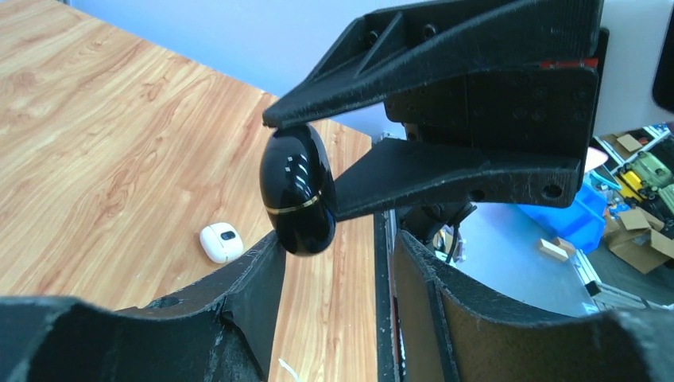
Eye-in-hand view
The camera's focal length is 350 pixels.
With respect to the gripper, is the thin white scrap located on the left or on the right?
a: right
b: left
b
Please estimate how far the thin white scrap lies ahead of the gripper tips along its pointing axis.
10 millimetres
